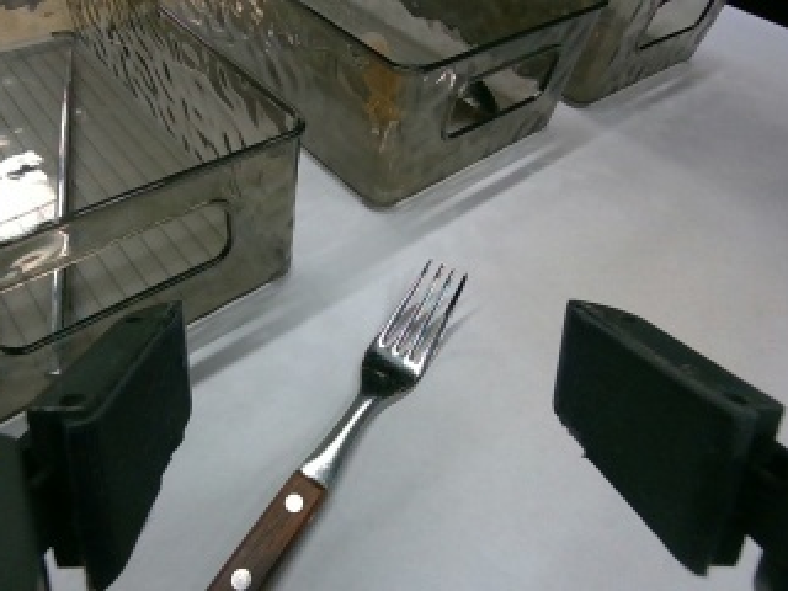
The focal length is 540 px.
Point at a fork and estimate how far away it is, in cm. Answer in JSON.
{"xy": [400, 353], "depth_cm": 21.8}
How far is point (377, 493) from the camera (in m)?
0.183
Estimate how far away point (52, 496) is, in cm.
6.5
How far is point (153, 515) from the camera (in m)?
0.172
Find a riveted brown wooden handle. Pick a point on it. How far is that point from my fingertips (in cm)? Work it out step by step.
Where the fingertips would meet: pixel (377, 331), depth ≈ 11.4 cm
Riveted brown wooden handle: pixel (277, 530), depth ≈ 16.4 cm
Ahead = object depth − fingertip depth = 16.4 − 11.4 = 5.0 cm
Right of the fingertips ≈ -2.7 cm
Down from the fingertips ≈ 6.5 cm
Distance = √(ahead² + right² + down²) = √(5.0² + (-2.7)² + 6.5²) = 8.6 cm
